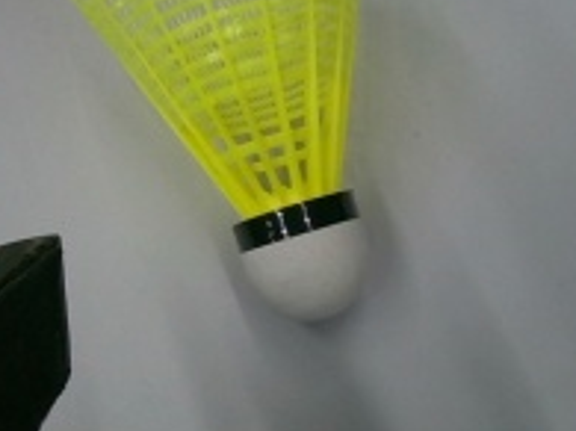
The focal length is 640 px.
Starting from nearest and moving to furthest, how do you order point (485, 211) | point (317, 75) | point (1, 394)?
1. point (1, 394)
2. point (317, 75)
3. point (485, 211)

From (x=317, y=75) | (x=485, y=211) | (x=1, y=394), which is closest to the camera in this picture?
(x=1, y=394)

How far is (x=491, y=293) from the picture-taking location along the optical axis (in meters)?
0.14

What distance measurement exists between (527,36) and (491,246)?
0.190 ft

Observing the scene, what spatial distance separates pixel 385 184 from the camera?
0.15 m

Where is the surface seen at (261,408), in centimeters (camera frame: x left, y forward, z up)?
(0.6, 14.1, -4.2)

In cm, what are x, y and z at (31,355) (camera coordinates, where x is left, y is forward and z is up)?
(3.1, 7.9, -1.7)

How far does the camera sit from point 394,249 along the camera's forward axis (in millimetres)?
150

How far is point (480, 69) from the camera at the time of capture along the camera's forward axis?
0.16 metres

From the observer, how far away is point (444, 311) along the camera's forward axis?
0.472 feet

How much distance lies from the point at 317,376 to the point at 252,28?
0.07m

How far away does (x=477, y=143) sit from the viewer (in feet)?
0.51

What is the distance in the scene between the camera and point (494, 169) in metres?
0.15

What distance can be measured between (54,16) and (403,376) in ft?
0.44

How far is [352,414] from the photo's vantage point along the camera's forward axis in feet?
0.46

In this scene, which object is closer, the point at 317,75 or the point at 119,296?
the point at 317,75

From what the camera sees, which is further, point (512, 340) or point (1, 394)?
point (512, 340)

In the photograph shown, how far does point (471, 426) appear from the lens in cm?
13.6

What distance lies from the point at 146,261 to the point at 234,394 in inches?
1.50

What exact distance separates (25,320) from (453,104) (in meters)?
0.12

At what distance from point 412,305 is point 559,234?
0.04 meters

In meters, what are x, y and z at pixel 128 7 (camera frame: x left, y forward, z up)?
(0.031, 0.125, 0.040)
